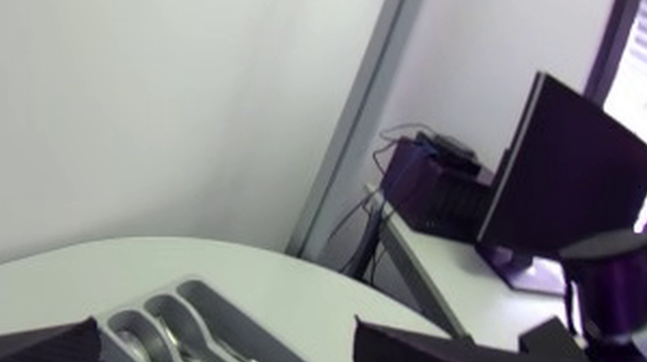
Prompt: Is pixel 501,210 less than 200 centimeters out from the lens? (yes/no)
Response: yes

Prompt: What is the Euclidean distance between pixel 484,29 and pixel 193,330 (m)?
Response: 1.859 meters

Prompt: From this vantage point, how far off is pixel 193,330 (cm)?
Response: 61.5 centimeters

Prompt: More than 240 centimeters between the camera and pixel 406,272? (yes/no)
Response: no

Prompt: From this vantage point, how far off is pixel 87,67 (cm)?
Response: 61.1 centimeters

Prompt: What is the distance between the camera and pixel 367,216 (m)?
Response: 1.583 meters

